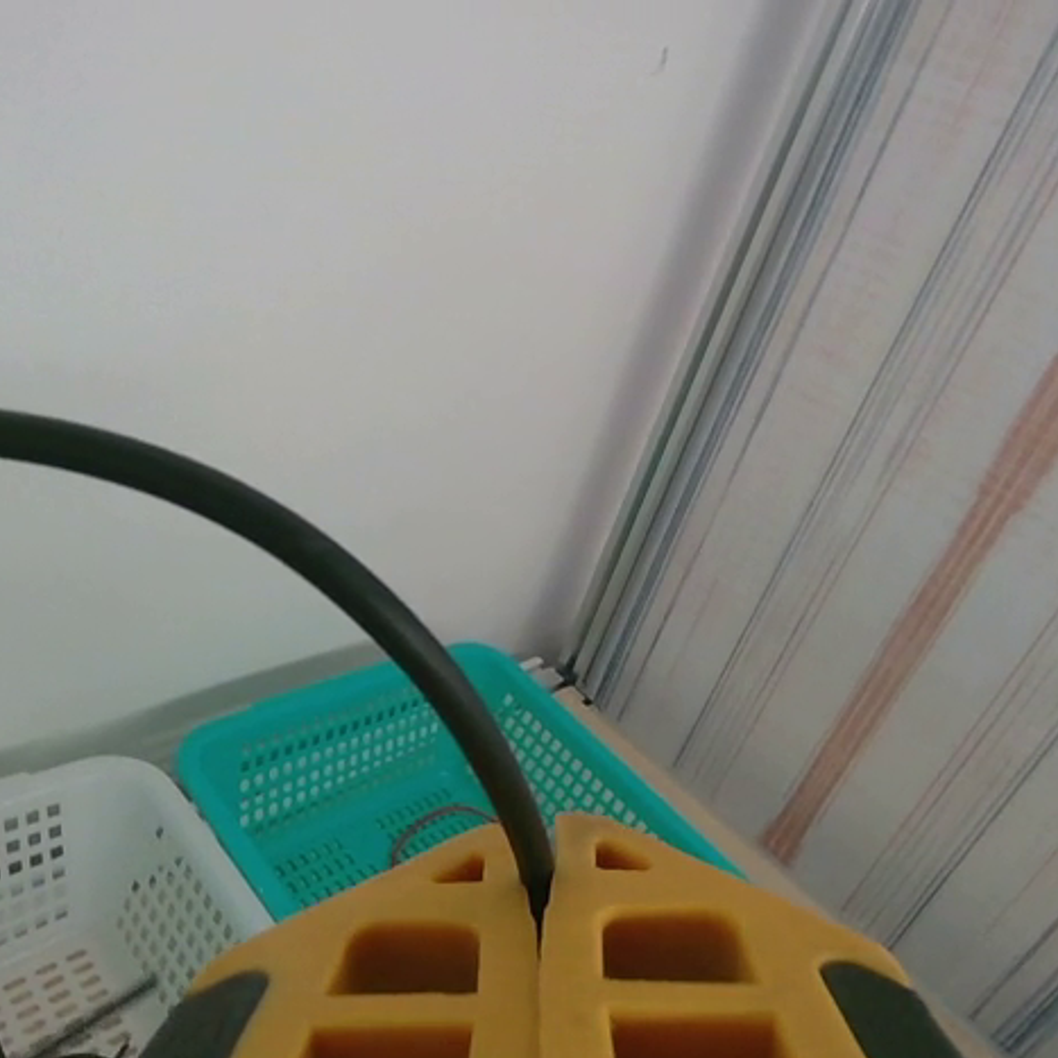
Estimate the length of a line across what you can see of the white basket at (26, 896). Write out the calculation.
Physical span ~ 13.6 cm
Edges: (7, 778), (46, 1036)
Apparent span = sqrt((46 - 7)**2 + (1036 - 778)**2) = 261 px
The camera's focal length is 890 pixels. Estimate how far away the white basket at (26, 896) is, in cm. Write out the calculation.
Distance = focal length * physical span / apparent span = 890 * 13.6 / 261 = 46.4 cm
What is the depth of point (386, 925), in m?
0.071
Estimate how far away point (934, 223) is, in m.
0.626
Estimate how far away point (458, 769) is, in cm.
69.9
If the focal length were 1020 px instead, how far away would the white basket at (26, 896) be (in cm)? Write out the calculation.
Distance = focal length * physical span / apparent span = 1020 * 13.6 / 261 = 53.1 cm
